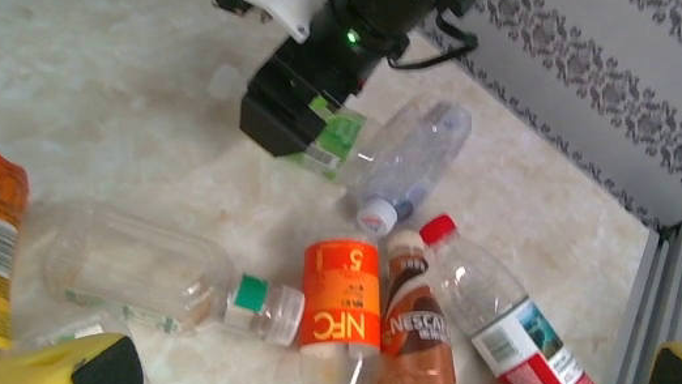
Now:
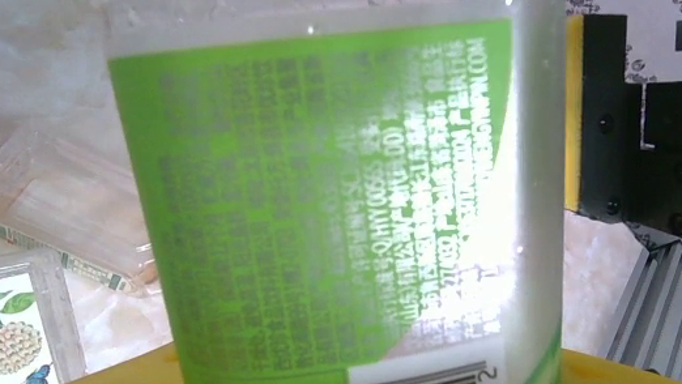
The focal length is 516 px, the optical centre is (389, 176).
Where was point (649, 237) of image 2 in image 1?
[659, 220]
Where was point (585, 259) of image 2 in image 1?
[594, 250]
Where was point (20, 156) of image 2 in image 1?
[77, 233]
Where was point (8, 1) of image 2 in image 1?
[51, 108]
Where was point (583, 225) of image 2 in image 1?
[586, 219]
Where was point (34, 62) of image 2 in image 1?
[78, 154]
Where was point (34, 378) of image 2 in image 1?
out of view
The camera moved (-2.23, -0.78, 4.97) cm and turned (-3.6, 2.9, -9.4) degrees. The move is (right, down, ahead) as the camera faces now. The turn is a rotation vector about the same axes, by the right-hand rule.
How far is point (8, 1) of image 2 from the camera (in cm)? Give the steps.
In image 1: (51, 108)
Lens distortion: small
Without the rotation = (51, 108) rotated by (3.6, -2.9, 9.4) degrees = (27, 12)
Shift in x = 27 - 8 = 19 px
Pixels from centre = 27 - 389 = -362 px
Depth = (focal length * move right - pixels from centre * move ahead) / shift = (516 * (-2.23) - (-362) * 4.97) / 19 = (-1150.68 - (-1799.14)) / 19 = 648.46 / 19 = 34.1 cm
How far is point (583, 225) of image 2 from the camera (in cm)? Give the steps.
In image 1: (586, 219)
Lens distortion: small
Without the rotation = (586, 219) rotated by (3.6, -2.9, 9.4) degrees = (549, 215)
Shift in x = 549 - 583 = -34 px
Pixels from centre = 549 - 389 = 160 px
Depth = (focal length * move right - pixels from centre * move ahead) / shift = (516 * (-2.23) - 160 * 4.97) / (-34) = (-1150.68 - 795.2) / (-34) = -1945.88 / (-34) = 57.2 cm
